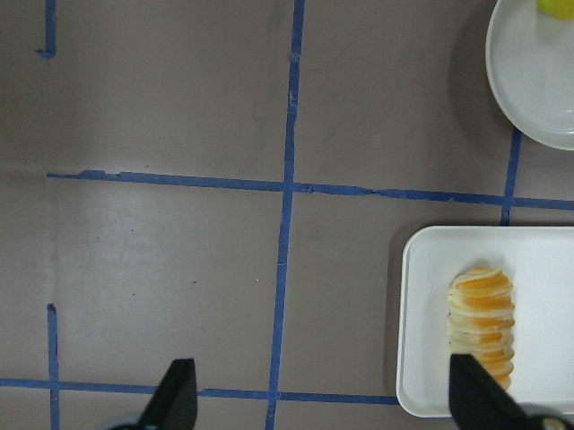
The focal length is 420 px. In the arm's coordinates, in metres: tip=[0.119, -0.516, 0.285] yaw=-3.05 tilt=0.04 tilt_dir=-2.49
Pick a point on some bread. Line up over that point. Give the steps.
Bread: at (481, 318)
Where the gripper would land: (292, 244)
Offset right in the picture ≈ 0.188 m
Offset up in the picture ≈ -0.075 m
Picture right, in the arm's axes = (cos(yaw), sin(yaw)) = (cos(-3.05), sin(-3.05)) = (-0.996, -0.091)
Picture up, in the arm's axes = (-sin(yaw), cos(yaw)) = (0.091, -0.996)
Move = offset right × picture right + offset up × picture up = 0.188 × (-0.996, -0.091) + (-0.075) × (0.091, -0.996) = (-0.194, 0.058) m
New position = tip + move = (0.119, -0.516) + (-0.194, 0.058) = (-0.075, -0.458) m
Length of the move = √((-0.194)² + 0.058²) = 0.202 m
Already lined up (within 0.02 m)? 0.202 ≥ 0.02, so no
